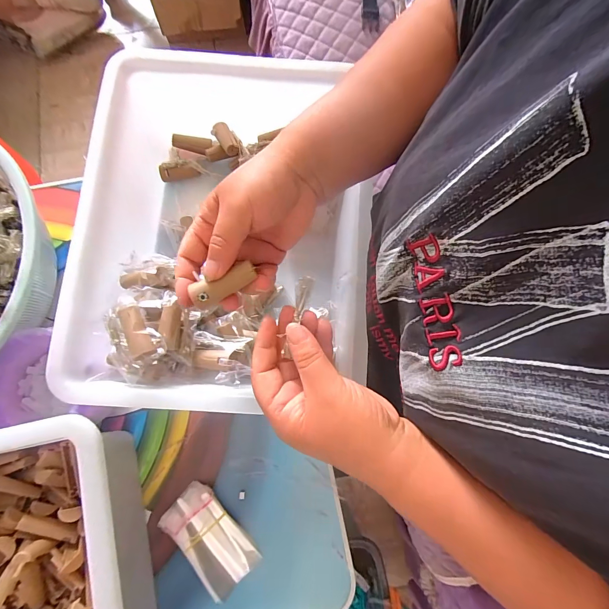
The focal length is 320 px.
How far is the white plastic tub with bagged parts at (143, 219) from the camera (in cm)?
37.1
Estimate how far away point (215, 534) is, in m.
0.343
